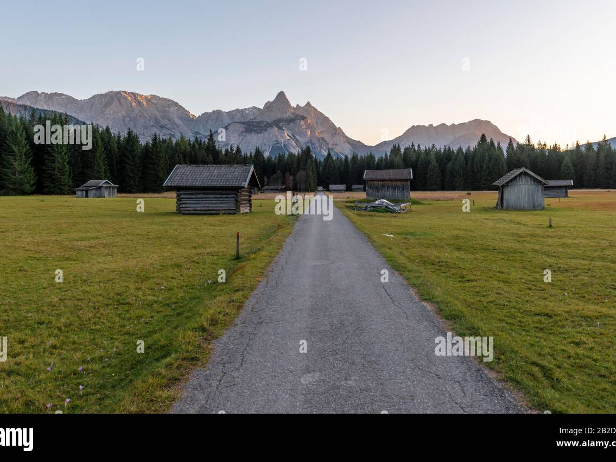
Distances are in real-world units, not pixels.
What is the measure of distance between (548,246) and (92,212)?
44.8m

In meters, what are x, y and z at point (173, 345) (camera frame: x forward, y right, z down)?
(7.31, -2.94, 2.50)

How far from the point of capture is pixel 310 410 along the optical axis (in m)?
4.78

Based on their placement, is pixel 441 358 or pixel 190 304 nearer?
pixel 441 358

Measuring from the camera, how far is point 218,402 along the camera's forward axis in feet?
16.5

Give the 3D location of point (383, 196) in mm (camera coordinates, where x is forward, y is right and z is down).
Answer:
(60514, 13573, -6268)

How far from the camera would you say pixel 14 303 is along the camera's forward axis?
1041 centimetres

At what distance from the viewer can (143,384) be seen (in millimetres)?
5580

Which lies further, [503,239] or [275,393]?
[503,239]

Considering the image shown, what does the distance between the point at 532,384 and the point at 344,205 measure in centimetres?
5270

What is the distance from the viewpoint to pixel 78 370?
6.75 m

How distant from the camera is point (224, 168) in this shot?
136 feet

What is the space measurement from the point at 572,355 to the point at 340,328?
16.0 feet

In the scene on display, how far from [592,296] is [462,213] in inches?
1279

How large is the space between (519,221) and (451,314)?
2831 cm

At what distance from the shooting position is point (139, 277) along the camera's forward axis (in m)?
13.5

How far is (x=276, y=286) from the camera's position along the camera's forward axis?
11558 millimetres

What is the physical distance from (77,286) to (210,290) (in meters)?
4.98

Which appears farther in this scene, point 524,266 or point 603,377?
point 524,266

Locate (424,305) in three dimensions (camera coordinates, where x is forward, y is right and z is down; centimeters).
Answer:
(965, 333, 215)

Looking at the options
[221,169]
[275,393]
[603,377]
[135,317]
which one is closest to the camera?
[275,393]

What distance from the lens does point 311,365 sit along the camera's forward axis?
20.3 feet

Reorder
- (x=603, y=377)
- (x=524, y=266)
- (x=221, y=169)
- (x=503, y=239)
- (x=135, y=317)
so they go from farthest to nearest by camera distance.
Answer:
(x=221, y=169) > (x=503, y=239) > (x=524, y=266) > (x=135, y=317) > (x=603, y=377)
